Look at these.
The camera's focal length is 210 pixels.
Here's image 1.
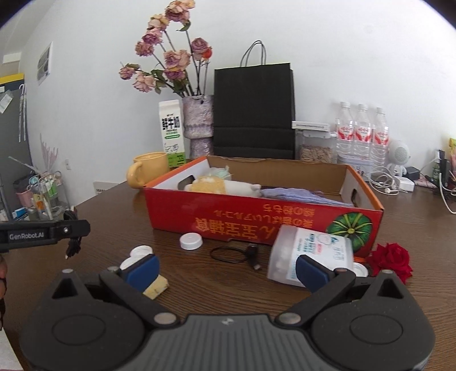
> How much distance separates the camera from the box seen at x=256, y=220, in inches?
About 10.1 in
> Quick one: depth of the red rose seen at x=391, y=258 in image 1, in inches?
About 7.0 in
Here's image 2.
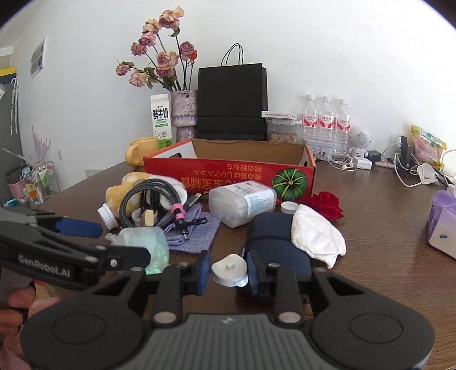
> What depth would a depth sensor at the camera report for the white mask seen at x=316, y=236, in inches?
About 8.8 in
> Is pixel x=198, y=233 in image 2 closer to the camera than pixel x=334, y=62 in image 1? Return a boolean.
True
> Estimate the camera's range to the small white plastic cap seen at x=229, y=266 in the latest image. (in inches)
About 5.1 in
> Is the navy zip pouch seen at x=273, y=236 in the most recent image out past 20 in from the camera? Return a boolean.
False
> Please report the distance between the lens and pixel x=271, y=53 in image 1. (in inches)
About 22.8 in
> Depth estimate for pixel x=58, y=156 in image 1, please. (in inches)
About 52.7 in
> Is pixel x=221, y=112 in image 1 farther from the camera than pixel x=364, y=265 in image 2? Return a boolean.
True
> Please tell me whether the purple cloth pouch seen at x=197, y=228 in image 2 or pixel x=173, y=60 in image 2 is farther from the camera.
Pixel x=173, y=60 in image 2
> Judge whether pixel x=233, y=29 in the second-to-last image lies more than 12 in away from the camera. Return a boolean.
True
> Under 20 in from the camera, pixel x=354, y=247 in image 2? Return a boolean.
True
